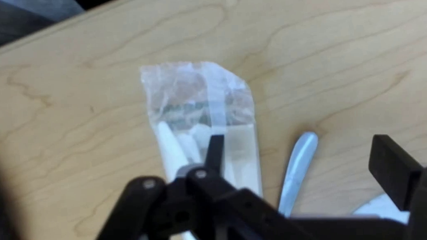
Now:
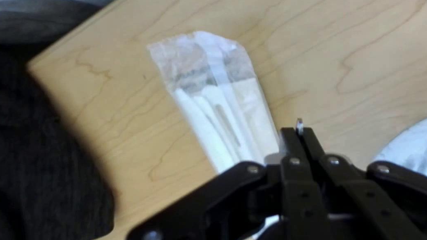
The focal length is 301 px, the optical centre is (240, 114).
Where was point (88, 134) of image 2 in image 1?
[6, 169]
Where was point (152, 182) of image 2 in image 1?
[78, 237]
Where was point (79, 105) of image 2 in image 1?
[0, 132]
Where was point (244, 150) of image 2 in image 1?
hidden
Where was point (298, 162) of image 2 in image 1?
on the gripper
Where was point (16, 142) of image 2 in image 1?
out of view
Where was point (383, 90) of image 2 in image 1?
[356, 159]
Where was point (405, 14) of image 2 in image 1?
[384, 85]
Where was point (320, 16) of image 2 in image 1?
[301, 73]
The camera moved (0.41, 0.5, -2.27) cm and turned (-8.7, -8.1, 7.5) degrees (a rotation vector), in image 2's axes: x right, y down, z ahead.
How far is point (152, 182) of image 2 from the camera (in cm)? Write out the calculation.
Match in image 1: (78, 237)
Lens distortion: small
With the camera's turn undone = (78, 237) rotated by (8.7, 8.1, -7.5) degrees = (148, 196)
Parallax in y = 196 − 182 = 14 px
Pixels from centre = 196 − 114 = 82 px
Depth = (focal length × move down − pixels from centre × move ahead) / parallax = (301 × 0.5 − 82 × (-2.27)) / 14 = (150.5 − (-186.14)) / 14 = 336.64 / 14 = 24.0 cm
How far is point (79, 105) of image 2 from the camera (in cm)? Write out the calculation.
Match in image 1: (0, 132)
Lens distortion: small
With the camera's turn undone = (0, 132) rotated by (8.7, 8.1, -7.5) degrees = (65, 112)
Parallax in x = 65 − 79 = -14 px
Pixels from centre = 65 − 240 = -175 px
Depth = (focal length × move right − pixels from centre × move ahead) / parallax = (301 × 0.41 − (-175) × (-2.27)) / (-14) = (123.41 − 397.25) / (-14) = -273.84 / (-14) = 19.6 cm
